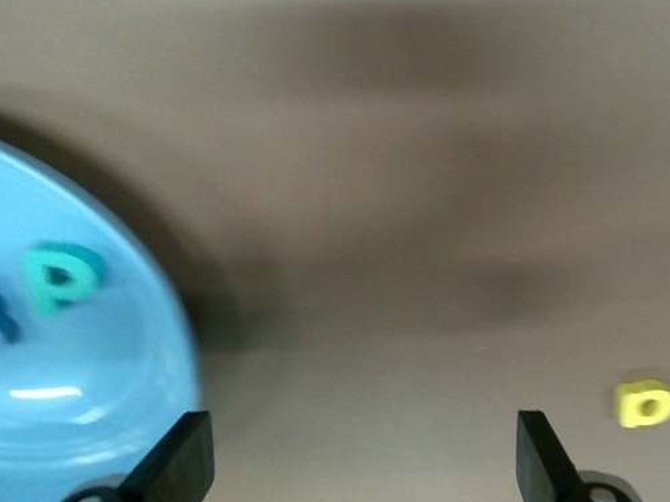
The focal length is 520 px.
how far from the blue plate at (83, 360) are the gripper tips right now
Answer:
5.6 inches
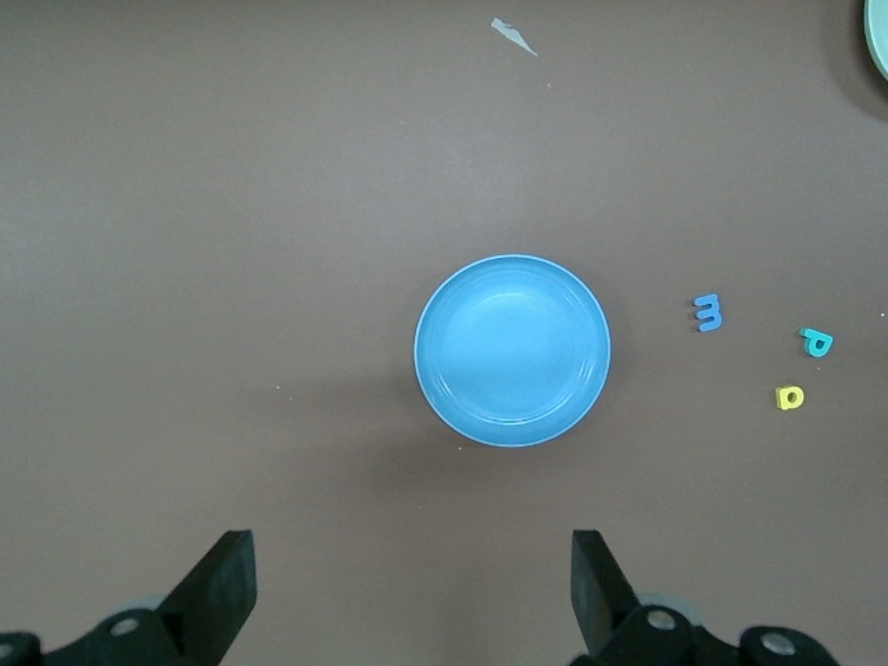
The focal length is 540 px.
how far from the blue plate at (514, 339) are the gripper tips right now
Answer:
16.0 inches
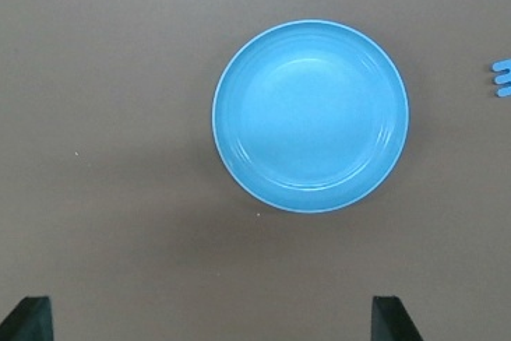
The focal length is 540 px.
how far from the blue plate at (309, 108) are the gripper tips right now
Answer:
16.1 inches
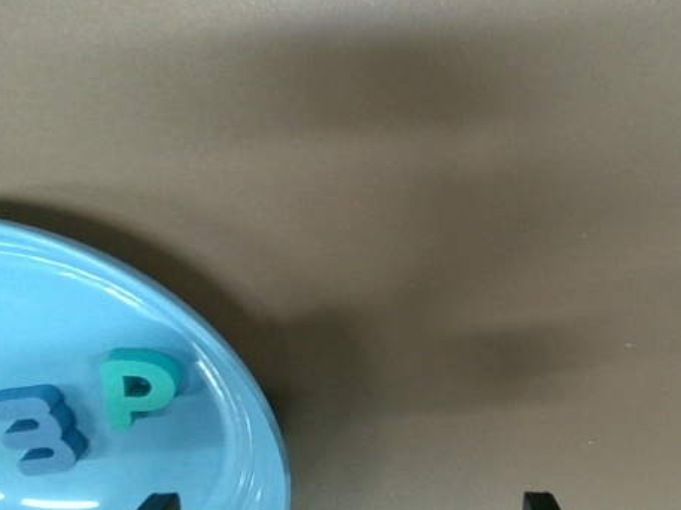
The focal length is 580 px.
how far from the blue plate at (17, 306) are the gripper tips right now
Answer:
5.2 inches
